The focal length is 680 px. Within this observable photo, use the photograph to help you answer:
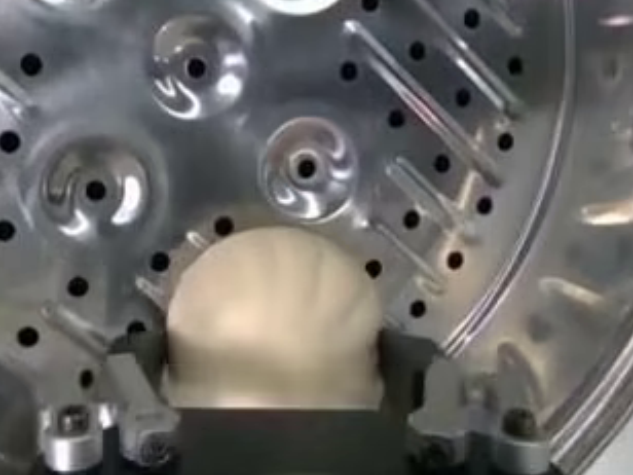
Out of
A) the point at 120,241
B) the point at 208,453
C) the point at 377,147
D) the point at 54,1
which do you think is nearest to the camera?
the point at 208,453

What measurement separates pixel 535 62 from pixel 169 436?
0.20 meters

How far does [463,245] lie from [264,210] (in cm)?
7.9

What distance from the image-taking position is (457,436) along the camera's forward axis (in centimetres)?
15.3

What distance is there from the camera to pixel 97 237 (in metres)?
0.22

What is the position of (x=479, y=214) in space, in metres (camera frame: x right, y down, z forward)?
(0.060, -0.009, 0.264)

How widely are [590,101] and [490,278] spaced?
0.07 metres

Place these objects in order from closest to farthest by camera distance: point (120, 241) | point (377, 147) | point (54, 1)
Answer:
1. point (54, 1)
2. point (120, 241)
3. point (377, 147)

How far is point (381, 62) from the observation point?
242 mm

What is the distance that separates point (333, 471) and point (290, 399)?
2.82 inches

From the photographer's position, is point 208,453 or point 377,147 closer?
point 208,453

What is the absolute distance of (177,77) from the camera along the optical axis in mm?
218

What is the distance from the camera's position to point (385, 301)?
0.26 metres

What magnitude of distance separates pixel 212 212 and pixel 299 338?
5.1cm

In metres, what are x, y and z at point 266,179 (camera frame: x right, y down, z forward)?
(-0.018, -0.020, 0.234)

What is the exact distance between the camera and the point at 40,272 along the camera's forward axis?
0.707ft

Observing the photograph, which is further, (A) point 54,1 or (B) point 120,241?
(B) point 120,241

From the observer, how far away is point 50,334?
219mm

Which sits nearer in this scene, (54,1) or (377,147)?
(54,1)

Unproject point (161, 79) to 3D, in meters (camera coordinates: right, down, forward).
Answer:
(-0.051, -0.052, 0.216)

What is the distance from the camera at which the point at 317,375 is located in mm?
221

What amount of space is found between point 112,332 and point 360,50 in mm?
129

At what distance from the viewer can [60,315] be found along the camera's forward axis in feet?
0.72
